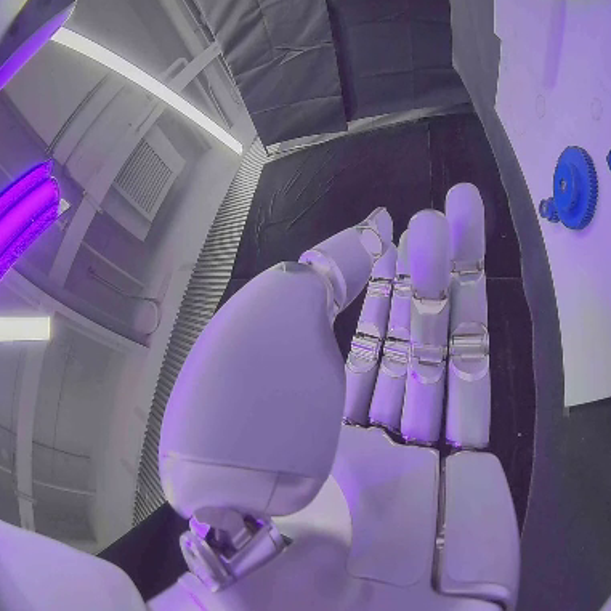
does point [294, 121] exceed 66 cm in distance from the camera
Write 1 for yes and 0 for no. 1
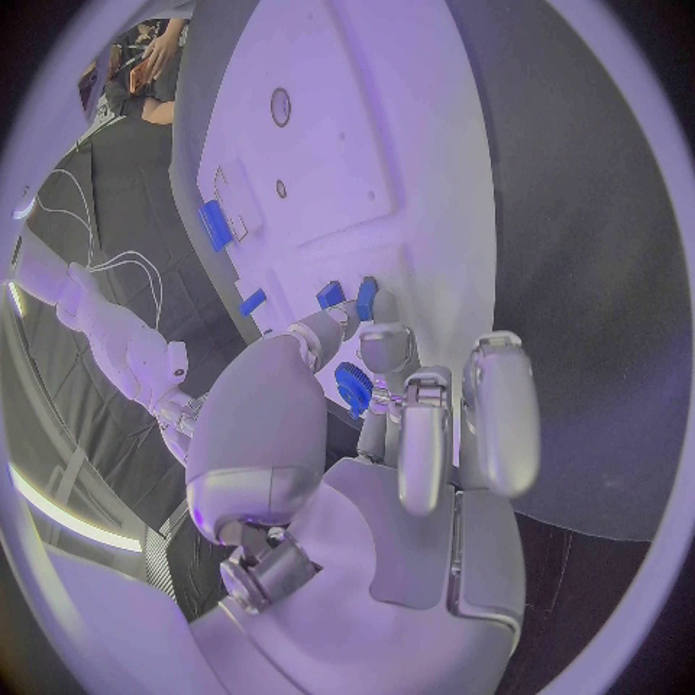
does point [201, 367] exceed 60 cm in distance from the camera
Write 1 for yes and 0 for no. 1
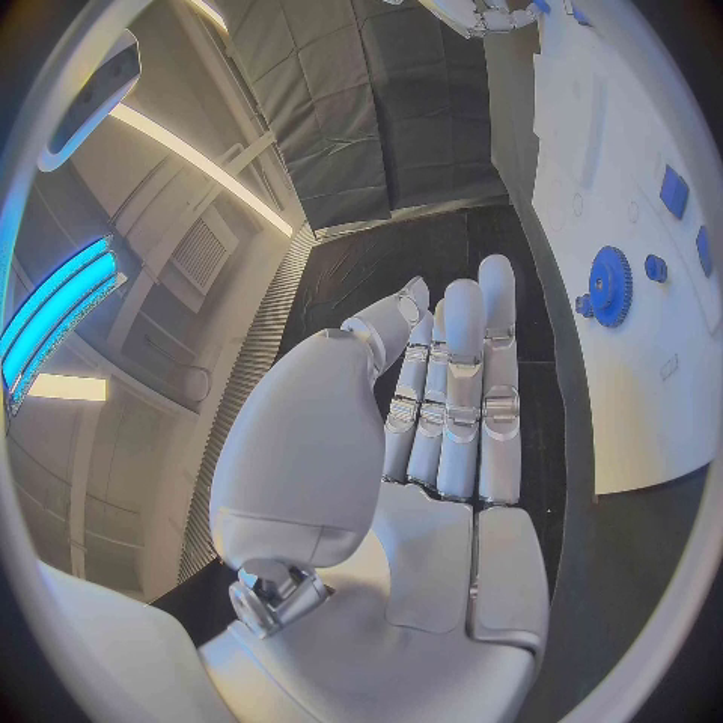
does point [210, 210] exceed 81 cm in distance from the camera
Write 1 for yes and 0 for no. 1
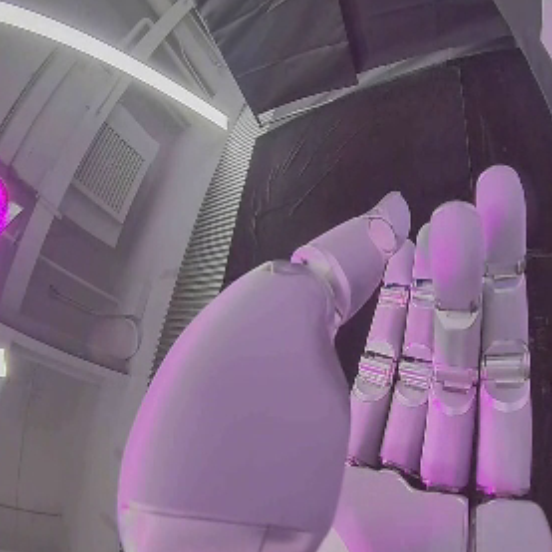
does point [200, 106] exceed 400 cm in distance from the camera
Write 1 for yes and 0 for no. 0
